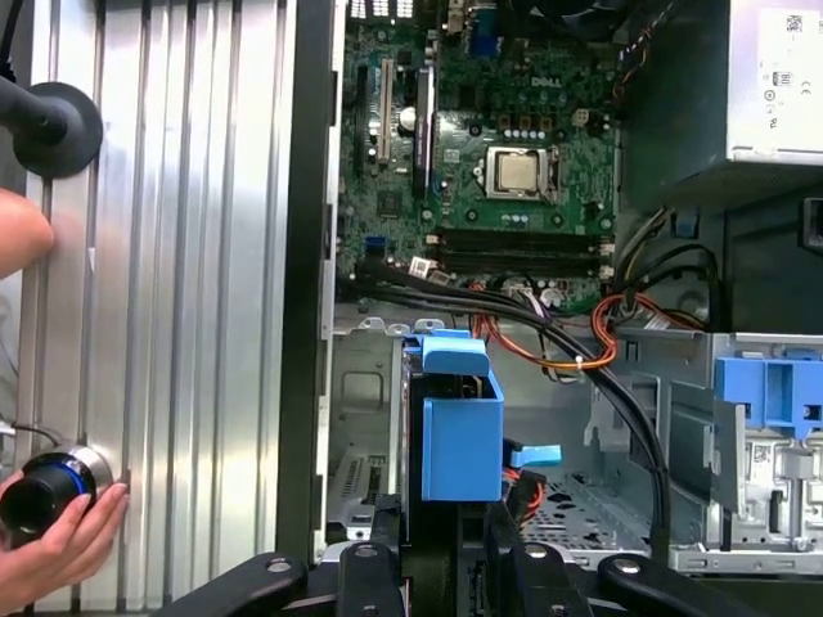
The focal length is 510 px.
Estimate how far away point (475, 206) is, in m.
0.44
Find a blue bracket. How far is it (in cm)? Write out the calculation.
Pixel: (781, 388)
Edges: (768, 359), (768, 427)
Apparent span = 427 - 359 = 68 px
Actual span ≈ 3.9 cm
Distance = focal length * actual span / apparent span = 510 * 3.9 / 68 = 29.2 cm
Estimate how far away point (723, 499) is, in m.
0.28
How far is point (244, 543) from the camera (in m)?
0.45
